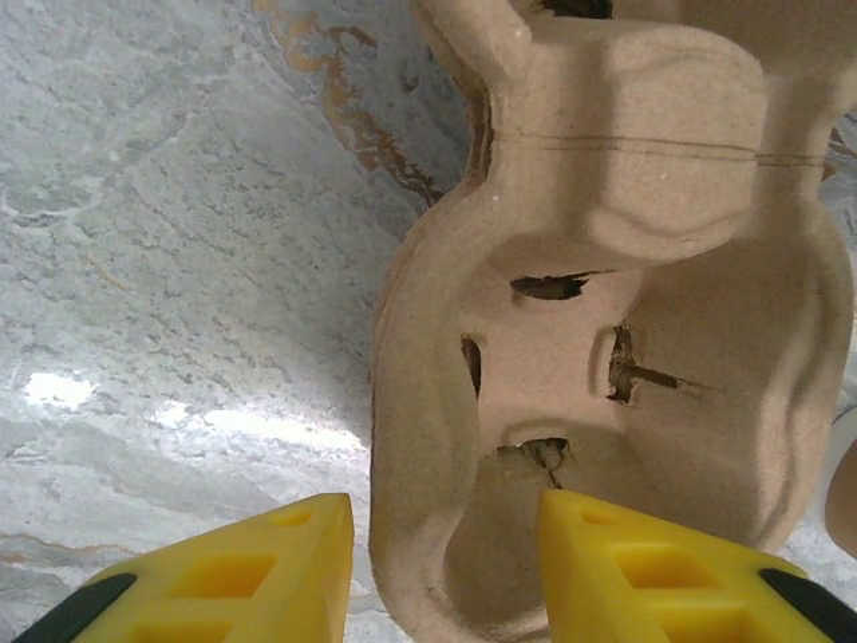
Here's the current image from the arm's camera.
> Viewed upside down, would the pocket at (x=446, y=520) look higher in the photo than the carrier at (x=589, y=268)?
yes
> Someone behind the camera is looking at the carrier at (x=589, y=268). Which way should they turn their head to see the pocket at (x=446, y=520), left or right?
left
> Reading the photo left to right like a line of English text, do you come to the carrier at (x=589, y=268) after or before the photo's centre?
after
